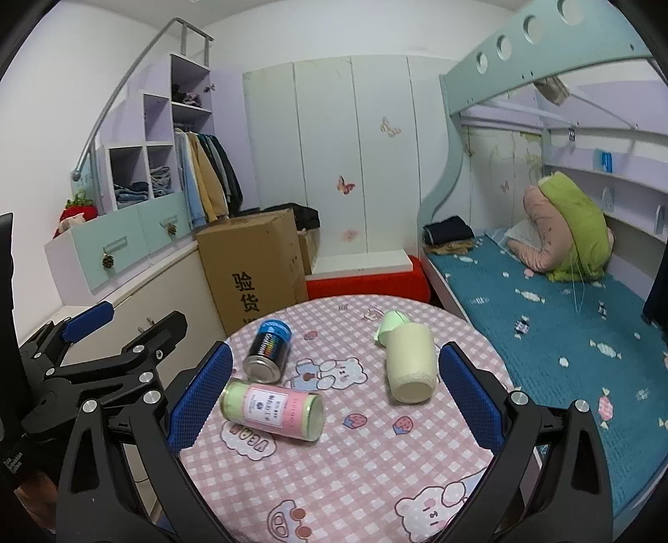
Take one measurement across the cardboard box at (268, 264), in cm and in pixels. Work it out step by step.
Actual size ~ 52.5 cm
Endpoints: (208, 283), (301, 254)
Size in pixels = sqrt((301 - 208)**2 + (283 - 254)**2) = 97 px
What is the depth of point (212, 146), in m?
1.38
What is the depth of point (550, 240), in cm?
101.8
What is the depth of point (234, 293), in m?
1.25
